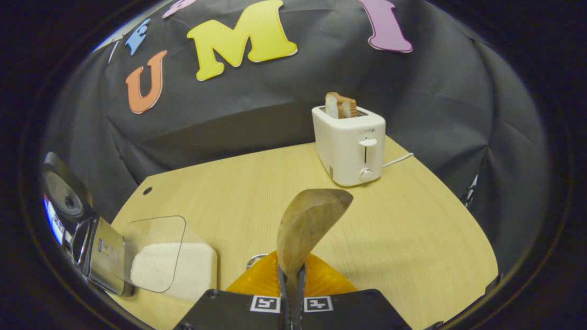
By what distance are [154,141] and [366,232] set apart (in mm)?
882

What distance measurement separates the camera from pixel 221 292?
6.0cm

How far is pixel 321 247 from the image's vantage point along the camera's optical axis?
24.1 centimetres

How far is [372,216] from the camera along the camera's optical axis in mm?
275

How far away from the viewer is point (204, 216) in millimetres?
353

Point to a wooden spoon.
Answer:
(306, 225)

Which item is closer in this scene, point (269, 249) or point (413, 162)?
point (269, 249)

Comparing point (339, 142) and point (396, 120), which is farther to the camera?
point (396, 120)

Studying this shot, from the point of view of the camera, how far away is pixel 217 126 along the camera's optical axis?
0.56m

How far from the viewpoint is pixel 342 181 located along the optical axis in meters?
0.35

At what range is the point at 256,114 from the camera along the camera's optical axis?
1.723ft

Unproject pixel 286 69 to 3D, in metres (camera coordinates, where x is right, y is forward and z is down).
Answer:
(-0.017, 0.430, -0.315)

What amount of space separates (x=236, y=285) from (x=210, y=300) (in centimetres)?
2.5

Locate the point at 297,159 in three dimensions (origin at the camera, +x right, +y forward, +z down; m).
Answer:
(0.012, 0.509, -0.018)

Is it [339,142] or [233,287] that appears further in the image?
[339,142]

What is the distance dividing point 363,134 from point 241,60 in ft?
1.42

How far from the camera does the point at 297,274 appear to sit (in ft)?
0.30

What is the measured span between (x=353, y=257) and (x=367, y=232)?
5.7 centimetres
